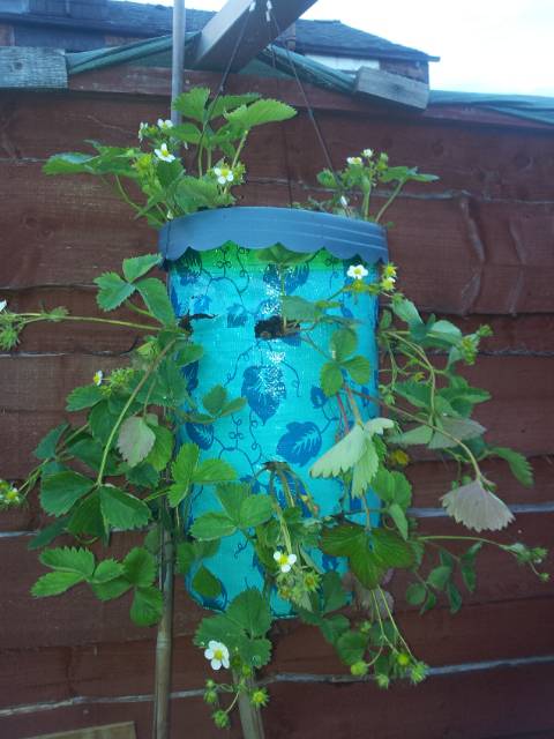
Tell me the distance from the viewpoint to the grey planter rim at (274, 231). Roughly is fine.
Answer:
117cm.
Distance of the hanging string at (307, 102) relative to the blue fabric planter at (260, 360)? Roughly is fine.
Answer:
35cm.
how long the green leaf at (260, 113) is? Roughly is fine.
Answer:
7cm.
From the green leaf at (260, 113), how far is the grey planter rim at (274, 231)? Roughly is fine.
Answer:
15cm.
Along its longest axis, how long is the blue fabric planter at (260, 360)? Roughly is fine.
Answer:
42cm.
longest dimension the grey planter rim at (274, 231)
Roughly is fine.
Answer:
23cm.
